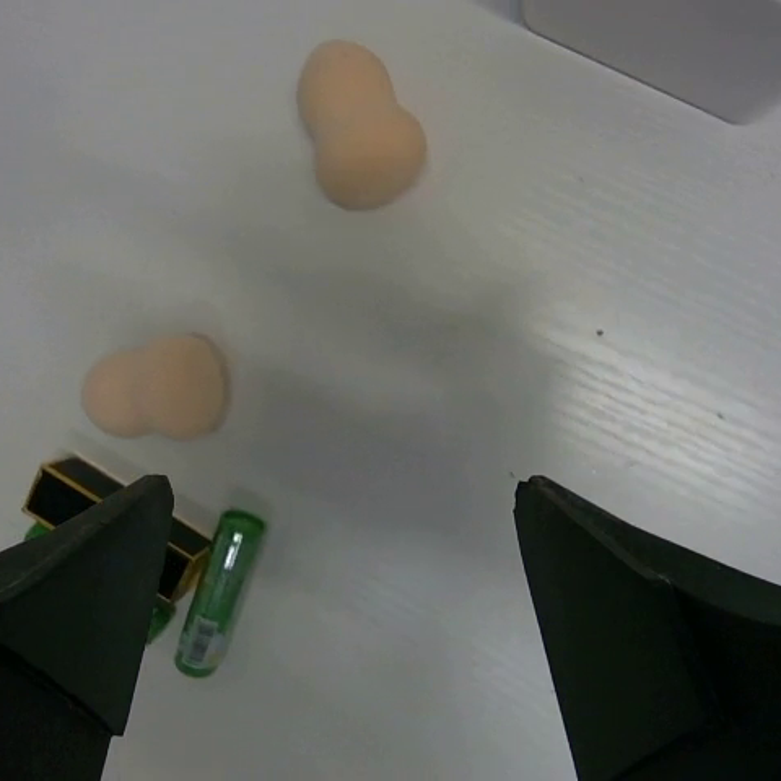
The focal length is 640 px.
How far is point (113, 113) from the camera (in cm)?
25.6
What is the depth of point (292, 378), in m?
0.251
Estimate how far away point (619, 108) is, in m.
0.220
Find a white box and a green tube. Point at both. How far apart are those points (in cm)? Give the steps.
White box: pixel (734, 57), depth ≈ 17.8 cm
Green tube: pixel (238, 536), depth ≈ 24.7 cm
Difference in the image plane ≈ 21.3 cm
Depth difference = 24.7 - 17.8 = 6.9 cm
Distance = √(difference in the image plane² + depth difference²) = √(21.3² + 6.9²) = 22.4 cm
